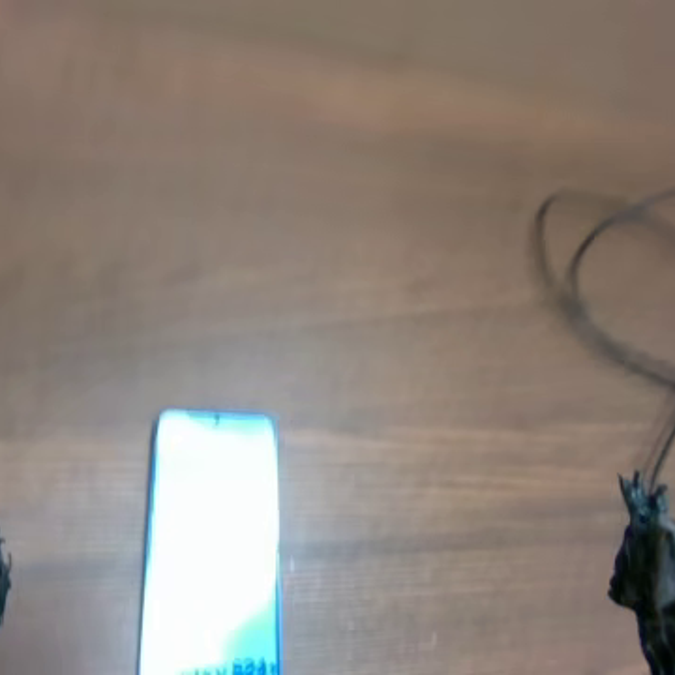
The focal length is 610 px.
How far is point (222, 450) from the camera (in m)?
0.376
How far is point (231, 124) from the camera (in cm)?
49.5
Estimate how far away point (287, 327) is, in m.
0.431
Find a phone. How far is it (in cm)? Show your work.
Location: (212, 589)
Endpoints: (149, 541), (278, 541)
Span in the image = 278 - 149 = 129 px
Real span ≈ 7.5 cm
Distance from the camera = focal length * real span / span in the image = 610 * 7.5 / 129 = 35.5 cm
